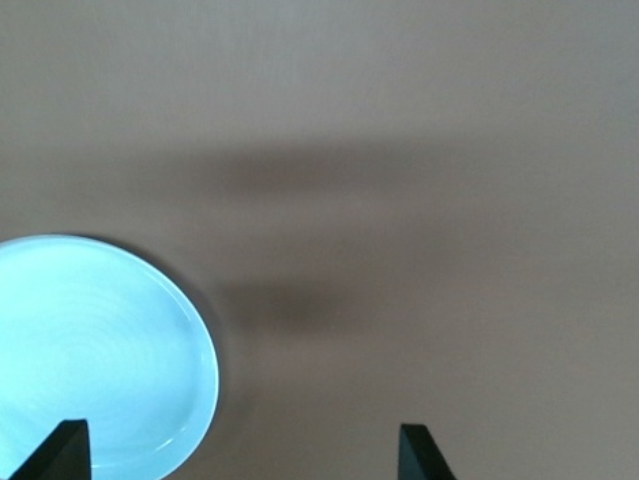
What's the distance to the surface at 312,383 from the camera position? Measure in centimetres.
about 35.7 centimetres
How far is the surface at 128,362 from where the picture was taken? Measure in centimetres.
about 33.9 centimetres
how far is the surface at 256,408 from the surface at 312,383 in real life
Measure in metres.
about 0.042 metres
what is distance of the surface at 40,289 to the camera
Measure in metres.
about 0.320 metres
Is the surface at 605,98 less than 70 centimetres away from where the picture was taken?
yes
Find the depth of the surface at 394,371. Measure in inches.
about 14.2 inches
